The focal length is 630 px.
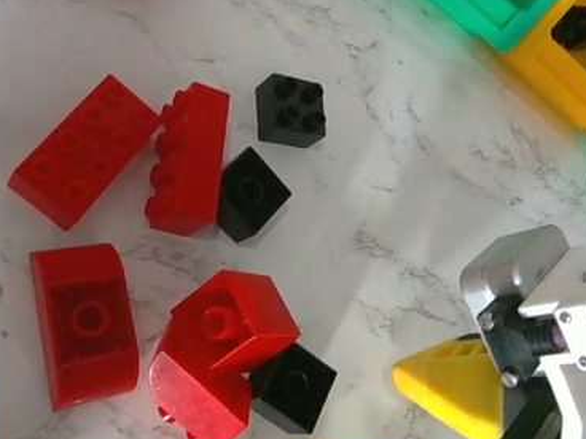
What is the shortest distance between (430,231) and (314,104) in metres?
0.11

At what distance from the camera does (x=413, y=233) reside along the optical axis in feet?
1.23

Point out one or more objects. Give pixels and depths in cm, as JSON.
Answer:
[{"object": "black brick", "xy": [577, 26], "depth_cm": 49.9}]

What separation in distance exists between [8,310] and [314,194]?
16.5cm

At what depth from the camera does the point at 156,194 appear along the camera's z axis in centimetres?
27.5

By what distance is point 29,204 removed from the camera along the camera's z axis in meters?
0.26

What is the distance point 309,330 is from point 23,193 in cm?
15.1

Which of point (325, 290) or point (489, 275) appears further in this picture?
point (325, 290)

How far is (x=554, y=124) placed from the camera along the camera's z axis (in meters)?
0.49

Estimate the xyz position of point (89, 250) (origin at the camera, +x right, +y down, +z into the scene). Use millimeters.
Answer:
(-82, 12, 251)

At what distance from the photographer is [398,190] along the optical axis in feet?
1.24

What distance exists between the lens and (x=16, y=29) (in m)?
0.28

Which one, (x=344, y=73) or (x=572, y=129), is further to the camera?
(x=572, y=129)

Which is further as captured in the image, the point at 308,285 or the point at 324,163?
the point at 324,163

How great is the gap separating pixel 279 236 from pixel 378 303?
70 millimetres

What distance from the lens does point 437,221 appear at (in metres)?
0.39

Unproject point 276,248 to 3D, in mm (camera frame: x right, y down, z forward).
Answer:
(-9, 15, 320)

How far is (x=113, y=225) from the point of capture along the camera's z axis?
0.911 feet
